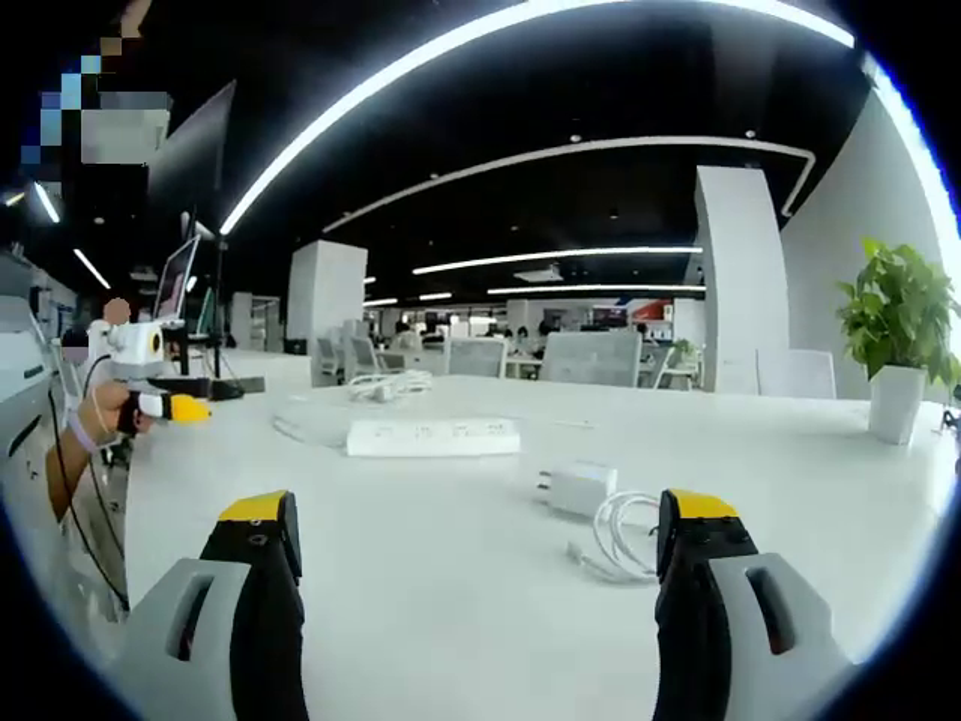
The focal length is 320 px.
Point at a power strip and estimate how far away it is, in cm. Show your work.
Position in the image: (433, 437)
Endpoints: (345, 439), (520, 437)
Span in pixels = √((520 - 345)² + (439 - 437)²) = 175 px
Physical span ≈ 21.5 cm
Depth = focal length · physical span / span in pixels = 320 · 21.5 / 175 = 39.3 cm
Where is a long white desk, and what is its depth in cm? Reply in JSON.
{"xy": [451, 601], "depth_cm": 12.9}
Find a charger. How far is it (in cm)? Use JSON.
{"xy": [577, 487], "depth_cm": 22.3}
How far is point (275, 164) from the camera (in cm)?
213.2
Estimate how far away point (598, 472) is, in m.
0.229
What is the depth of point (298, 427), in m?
0.430
